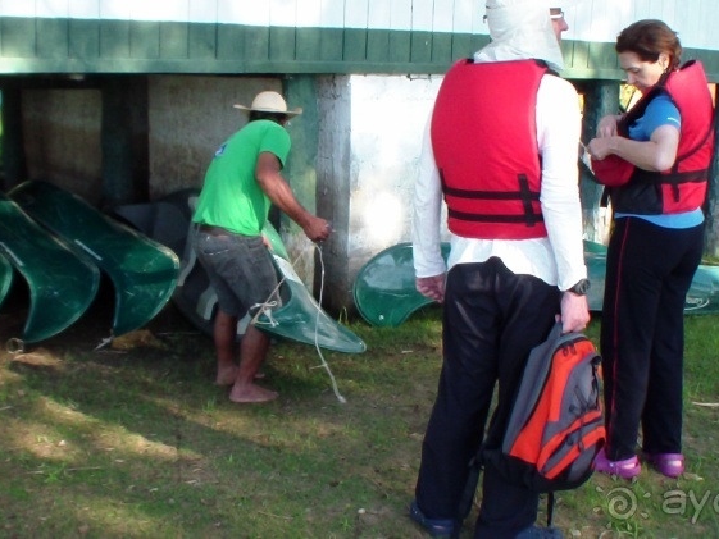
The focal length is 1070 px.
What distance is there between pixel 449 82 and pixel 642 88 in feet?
3.45

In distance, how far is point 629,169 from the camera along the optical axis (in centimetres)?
441

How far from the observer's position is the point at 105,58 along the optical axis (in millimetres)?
5931

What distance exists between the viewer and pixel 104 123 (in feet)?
29.0

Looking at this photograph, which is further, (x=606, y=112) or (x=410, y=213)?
(x=606, y=112)

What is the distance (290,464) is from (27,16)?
9.07 ft

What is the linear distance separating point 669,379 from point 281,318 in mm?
1972

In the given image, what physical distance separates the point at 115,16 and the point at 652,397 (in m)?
3.52

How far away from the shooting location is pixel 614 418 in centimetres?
462

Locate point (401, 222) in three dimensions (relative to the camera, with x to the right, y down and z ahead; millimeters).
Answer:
(297, -333, 7537)

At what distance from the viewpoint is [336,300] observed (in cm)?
729

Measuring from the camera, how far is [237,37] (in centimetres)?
646

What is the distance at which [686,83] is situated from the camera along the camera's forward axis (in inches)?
171

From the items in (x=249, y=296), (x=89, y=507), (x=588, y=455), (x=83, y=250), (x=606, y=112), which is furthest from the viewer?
(x=606, y=112)

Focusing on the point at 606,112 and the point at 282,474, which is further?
the point at 606,112

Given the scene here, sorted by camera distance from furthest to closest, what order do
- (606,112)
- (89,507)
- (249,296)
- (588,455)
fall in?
1. (606,112)
2. (249,296)
3. (89,507)
4. (588,455)

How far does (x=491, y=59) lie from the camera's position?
12.0ft

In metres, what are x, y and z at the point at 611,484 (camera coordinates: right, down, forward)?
(1.09, 0.93, 4.65)

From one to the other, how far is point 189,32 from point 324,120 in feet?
4.21

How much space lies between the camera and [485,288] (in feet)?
12.2

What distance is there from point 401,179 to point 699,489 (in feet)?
11.2

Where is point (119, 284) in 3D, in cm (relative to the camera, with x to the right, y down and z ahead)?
(-146, 9, 650)
